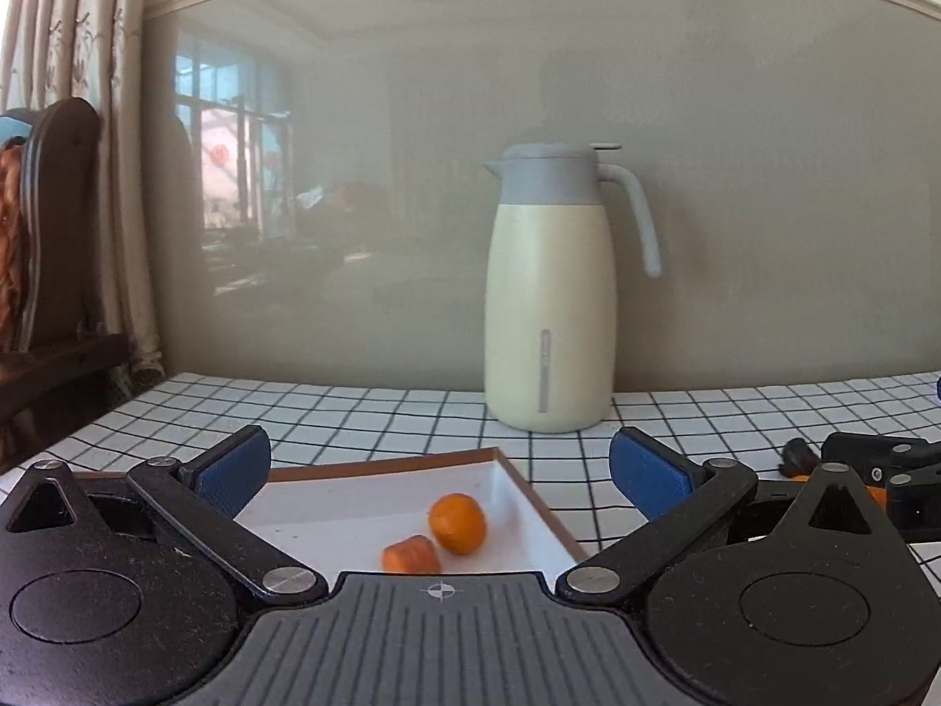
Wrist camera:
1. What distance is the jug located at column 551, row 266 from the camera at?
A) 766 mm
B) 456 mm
B
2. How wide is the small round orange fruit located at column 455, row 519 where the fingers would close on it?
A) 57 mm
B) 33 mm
B
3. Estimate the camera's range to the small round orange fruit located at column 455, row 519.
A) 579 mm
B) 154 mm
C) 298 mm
C
